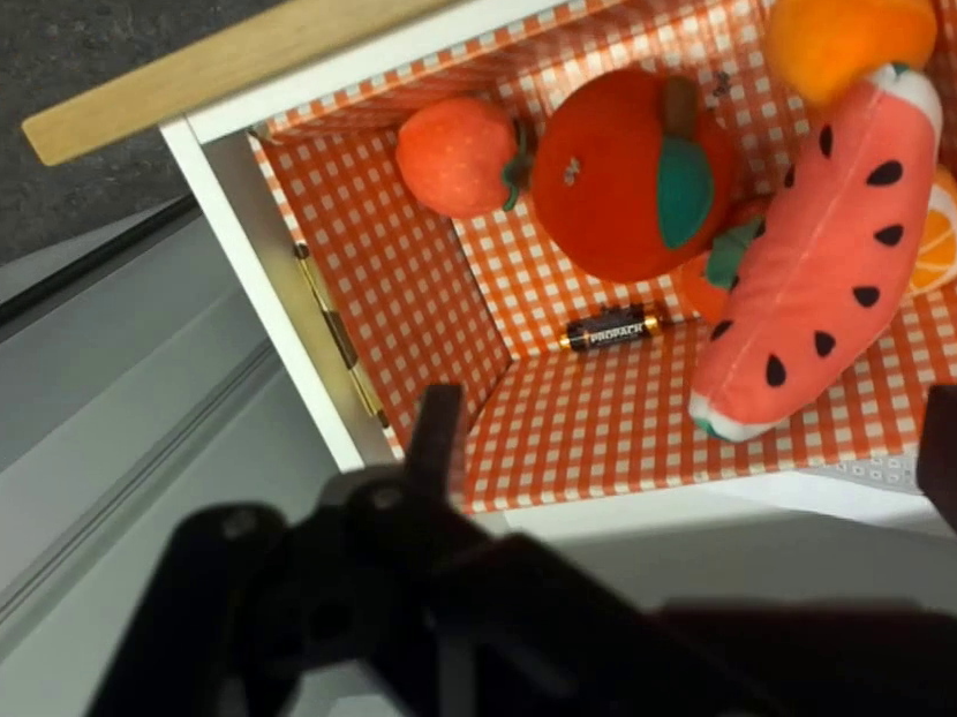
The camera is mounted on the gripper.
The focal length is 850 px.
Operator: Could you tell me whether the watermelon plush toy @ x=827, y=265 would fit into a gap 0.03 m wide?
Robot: no
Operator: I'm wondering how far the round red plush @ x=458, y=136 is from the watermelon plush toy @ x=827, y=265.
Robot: ~0.16 m
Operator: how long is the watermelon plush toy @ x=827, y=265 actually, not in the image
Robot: ~0.14 m
